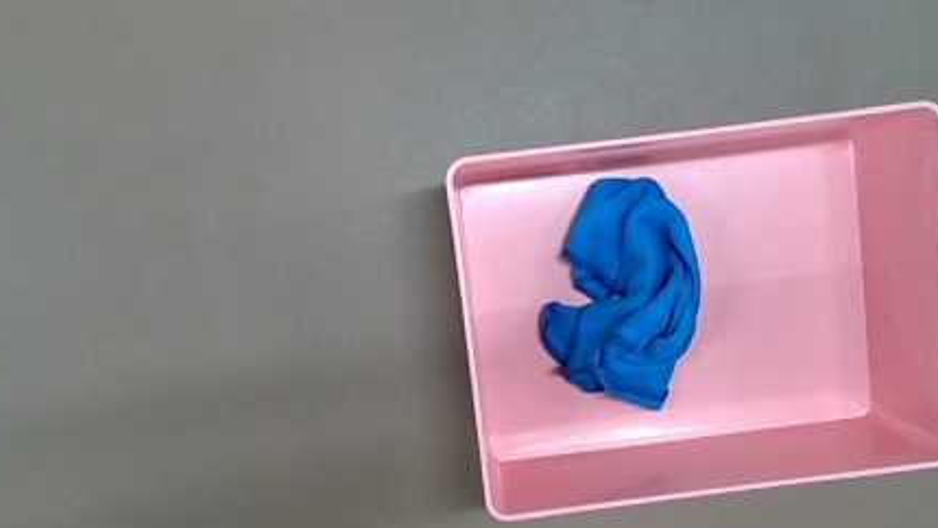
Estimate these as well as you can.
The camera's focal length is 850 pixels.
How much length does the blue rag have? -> Maybe 15.7 centimeters.
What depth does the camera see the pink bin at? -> Estimated at 58.7 centimeters.
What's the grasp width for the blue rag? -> Just about 9.5 centimeters.
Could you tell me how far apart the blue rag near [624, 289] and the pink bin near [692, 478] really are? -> 14.2 centimeters
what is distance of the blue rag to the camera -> Estimated at 61.3 centimeters.
